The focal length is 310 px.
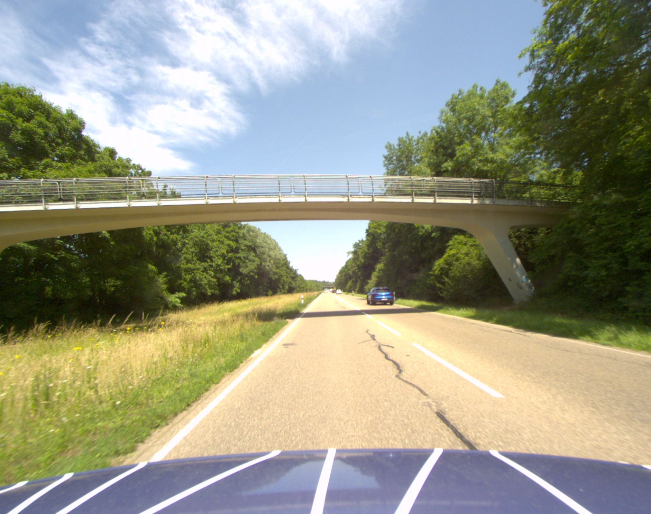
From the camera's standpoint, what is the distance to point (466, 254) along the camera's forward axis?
2463 centimetres

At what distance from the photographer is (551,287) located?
17902 millimetres

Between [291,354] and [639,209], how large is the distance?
1351 cm

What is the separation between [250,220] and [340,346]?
10348 millimetres

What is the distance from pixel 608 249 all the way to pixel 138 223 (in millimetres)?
19982

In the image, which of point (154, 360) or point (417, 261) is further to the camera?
point (417, 261)

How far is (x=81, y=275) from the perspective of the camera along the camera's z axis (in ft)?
62.1

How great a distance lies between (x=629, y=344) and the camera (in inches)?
272

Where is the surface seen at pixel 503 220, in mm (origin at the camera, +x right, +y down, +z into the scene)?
(10060, -1984, 17866)

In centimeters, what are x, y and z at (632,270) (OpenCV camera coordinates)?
(1067, 48, 1073)

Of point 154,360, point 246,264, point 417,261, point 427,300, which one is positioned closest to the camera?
point 154,360

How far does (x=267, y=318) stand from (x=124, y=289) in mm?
15544

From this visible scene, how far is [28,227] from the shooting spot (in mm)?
14711

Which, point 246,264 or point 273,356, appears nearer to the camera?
point 273,356

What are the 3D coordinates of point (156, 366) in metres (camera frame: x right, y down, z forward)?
(-3.51, 2.30, 6.42)

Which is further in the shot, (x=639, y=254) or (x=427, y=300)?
(x=427, y=300)

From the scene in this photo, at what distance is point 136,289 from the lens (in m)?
28.4

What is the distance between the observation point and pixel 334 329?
1266 cm

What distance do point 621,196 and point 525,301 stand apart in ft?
24.5

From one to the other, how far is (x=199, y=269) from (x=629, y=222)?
3867 cm

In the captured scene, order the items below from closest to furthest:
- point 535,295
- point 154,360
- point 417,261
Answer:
point 154,360, point 535,295, point 417,261

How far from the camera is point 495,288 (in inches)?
829

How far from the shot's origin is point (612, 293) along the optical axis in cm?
1161
